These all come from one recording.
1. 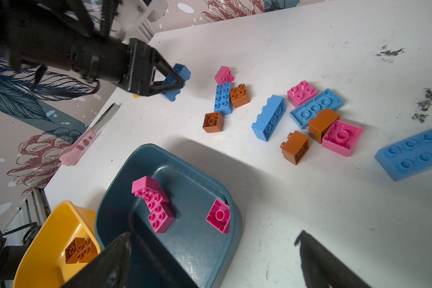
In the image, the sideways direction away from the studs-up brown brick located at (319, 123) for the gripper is left.
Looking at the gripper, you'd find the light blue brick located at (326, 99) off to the right in this shot.
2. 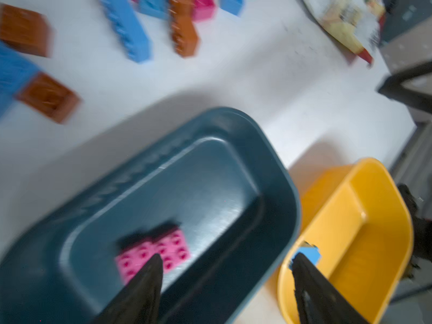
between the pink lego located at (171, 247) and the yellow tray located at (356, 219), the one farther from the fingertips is the yellow tray.
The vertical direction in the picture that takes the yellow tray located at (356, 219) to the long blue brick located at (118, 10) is up.
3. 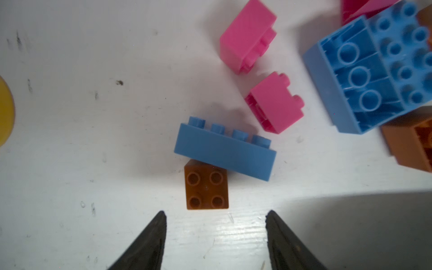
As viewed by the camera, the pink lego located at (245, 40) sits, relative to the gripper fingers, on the right.
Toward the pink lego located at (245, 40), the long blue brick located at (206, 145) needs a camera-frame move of 0.024 meters to the right, 0.060 meters up and 0.005 meters back.
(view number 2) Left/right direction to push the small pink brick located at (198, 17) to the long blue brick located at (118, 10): left.
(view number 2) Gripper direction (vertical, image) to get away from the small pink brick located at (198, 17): down.
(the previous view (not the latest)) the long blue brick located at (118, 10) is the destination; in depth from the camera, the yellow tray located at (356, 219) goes closer
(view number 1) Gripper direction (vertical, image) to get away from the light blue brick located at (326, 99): down.
